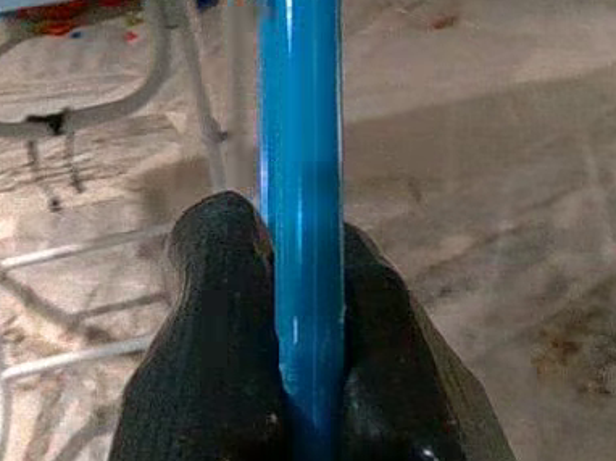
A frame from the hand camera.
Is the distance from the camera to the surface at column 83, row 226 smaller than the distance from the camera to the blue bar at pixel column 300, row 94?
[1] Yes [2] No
2

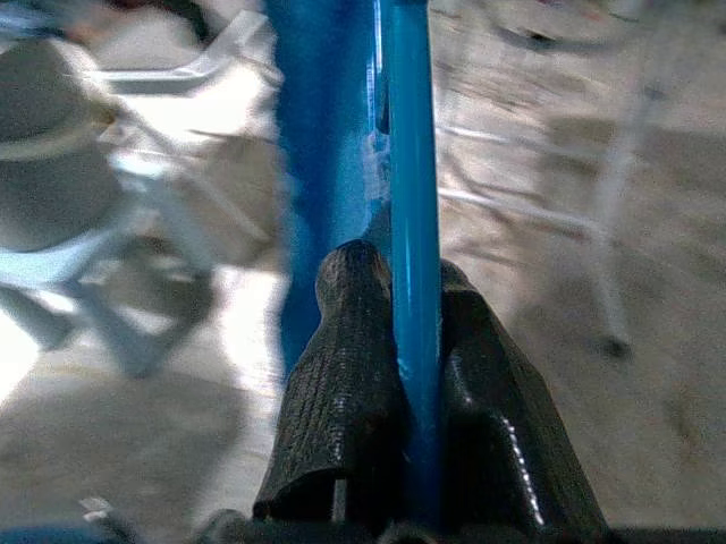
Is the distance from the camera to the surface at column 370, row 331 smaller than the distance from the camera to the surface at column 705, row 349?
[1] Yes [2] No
1

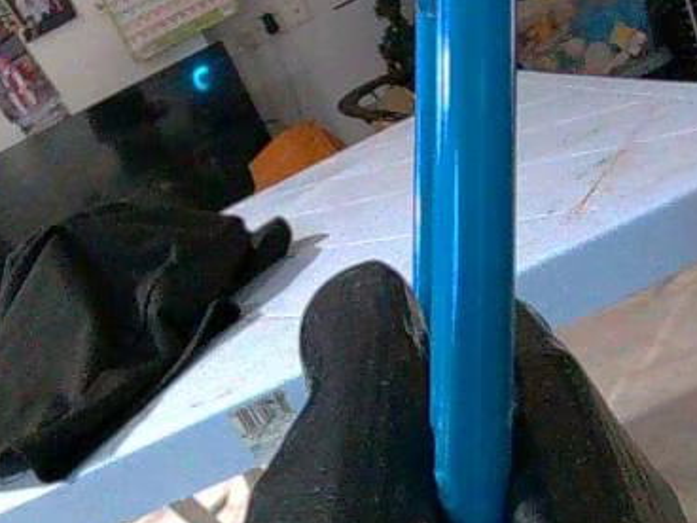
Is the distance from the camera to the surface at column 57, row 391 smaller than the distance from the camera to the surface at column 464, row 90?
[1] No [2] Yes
1

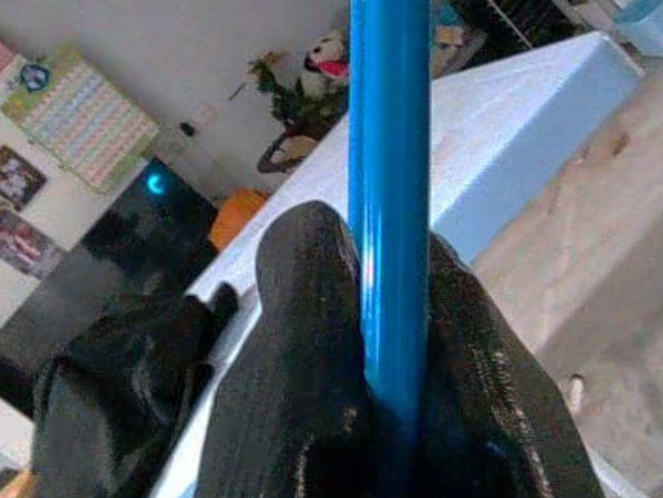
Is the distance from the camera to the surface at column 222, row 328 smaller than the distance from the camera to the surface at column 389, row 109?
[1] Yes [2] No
2

